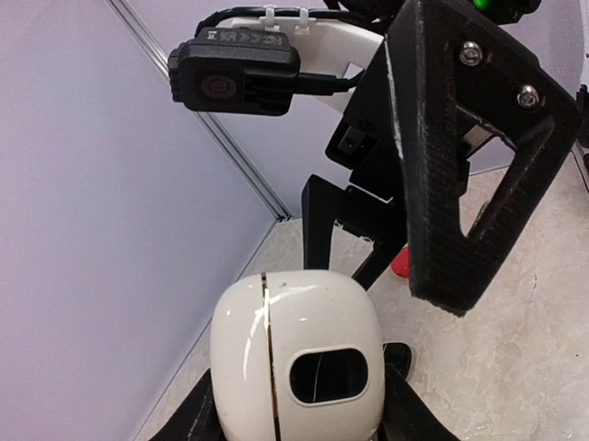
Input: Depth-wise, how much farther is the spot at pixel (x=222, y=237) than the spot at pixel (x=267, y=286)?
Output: about 0.706 metres
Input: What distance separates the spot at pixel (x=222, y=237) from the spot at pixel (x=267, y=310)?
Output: about 0.732 metres
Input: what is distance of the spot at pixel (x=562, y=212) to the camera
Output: about 0.333 metres
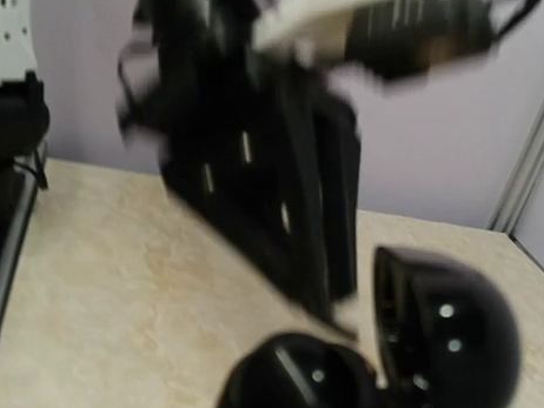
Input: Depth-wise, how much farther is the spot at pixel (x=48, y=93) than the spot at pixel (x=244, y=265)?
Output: about 0.100 metres
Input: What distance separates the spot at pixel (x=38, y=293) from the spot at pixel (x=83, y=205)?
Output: about 0.173 metres
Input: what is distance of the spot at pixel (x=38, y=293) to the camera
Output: about 0.492 metres
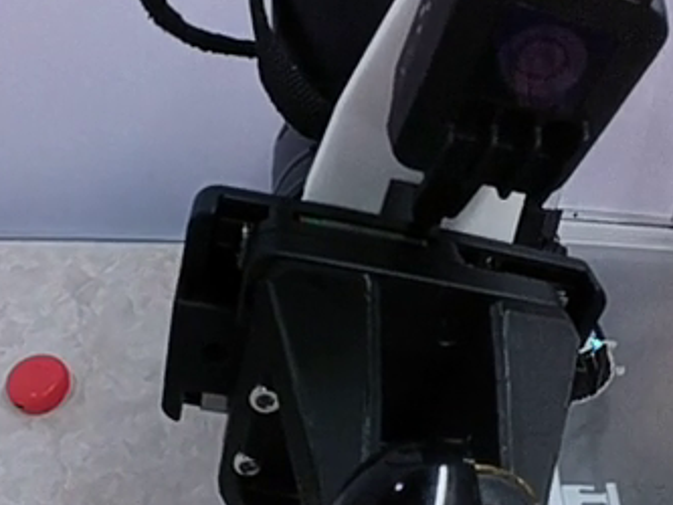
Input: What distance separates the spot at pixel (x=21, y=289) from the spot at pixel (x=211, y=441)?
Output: about 0.257 metres
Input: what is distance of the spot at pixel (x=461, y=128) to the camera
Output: about 0.117 metres
